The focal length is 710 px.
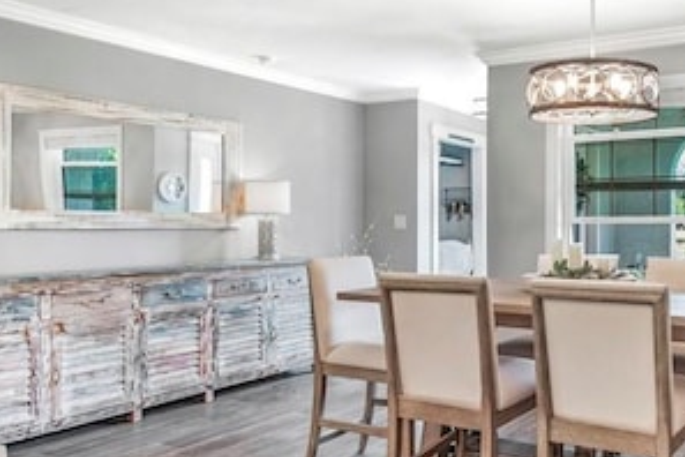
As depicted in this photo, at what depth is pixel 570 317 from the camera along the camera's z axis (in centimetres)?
203

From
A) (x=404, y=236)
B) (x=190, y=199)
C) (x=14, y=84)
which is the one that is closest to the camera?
(x=14, y=84)

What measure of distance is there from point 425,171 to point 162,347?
2.96 meters

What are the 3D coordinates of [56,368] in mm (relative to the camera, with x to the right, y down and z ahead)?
(-1500, 770, 4272)

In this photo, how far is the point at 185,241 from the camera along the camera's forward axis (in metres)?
5.41

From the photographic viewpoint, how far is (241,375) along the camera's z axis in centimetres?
513

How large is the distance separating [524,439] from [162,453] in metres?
1.86

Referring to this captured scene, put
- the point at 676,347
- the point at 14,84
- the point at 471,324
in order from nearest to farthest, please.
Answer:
1. the point at 471,324
2. the point at 676,347
3. the point at 14,84

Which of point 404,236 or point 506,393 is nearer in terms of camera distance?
point 506,393

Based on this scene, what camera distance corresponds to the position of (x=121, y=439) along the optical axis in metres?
4.19

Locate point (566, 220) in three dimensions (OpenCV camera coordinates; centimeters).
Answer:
(157, -6, 478)

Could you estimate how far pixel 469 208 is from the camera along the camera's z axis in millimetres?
8098

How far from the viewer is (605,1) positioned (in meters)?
3.78

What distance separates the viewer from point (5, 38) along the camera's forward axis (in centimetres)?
457

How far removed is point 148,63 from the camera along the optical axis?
524 cm

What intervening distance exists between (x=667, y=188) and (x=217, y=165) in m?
3.27

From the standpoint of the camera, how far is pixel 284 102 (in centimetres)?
617

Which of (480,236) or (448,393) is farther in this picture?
(480,236)

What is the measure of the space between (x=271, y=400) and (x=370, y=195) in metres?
2.56

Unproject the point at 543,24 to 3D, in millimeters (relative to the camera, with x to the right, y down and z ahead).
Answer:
(1244, -1265, 4276)

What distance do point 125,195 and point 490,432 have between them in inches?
136

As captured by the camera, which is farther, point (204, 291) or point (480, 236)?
point (480, 236)

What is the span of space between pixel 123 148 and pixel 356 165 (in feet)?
7.61
